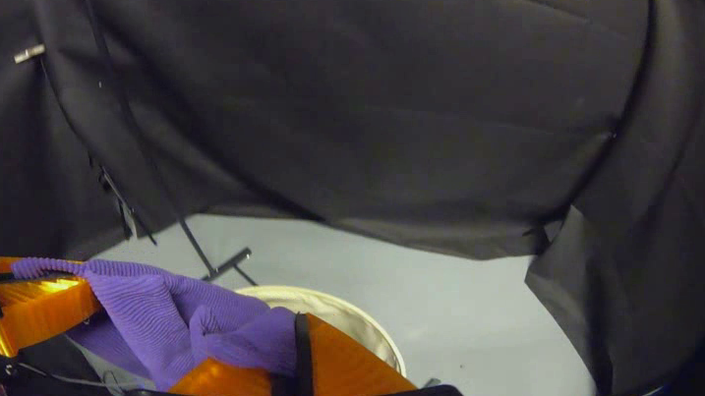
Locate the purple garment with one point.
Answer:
(177,314)

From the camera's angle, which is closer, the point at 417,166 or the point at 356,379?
the point at 356,379

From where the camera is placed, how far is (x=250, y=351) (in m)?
0.11

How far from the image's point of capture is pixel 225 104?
2.373 feet

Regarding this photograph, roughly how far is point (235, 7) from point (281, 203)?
2.365ft

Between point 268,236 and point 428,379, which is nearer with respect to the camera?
point 428,379

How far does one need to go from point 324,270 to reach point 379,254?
0.656ft

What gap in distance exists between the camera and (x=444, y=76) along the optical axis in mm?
616

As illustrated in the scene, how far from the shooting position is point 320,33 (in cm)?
56.2

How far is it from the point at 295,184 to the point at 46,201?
0.92m

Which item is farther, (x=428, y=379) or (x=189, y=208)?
(x=189, y=208)

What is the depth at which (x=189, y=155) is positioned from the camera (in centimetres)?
88.8

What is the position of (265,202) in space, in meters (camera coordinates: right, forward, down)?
(-0.296, 1.056, 0.021)

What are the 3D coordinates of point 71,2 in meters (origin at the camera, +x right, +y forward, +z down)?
(-0.738, 0.426, -0.612)

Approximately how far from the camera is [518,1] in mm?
445

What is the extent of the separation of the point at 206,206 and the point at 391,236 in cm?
68.3

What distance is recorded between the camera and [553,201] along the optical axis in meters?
0.90

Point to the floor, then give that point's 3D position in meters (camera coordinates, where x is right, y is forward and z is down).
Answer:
(472,314), at (0.424, 0.955, 0.448)

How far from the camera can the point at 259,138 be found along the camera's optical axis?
0.81 m
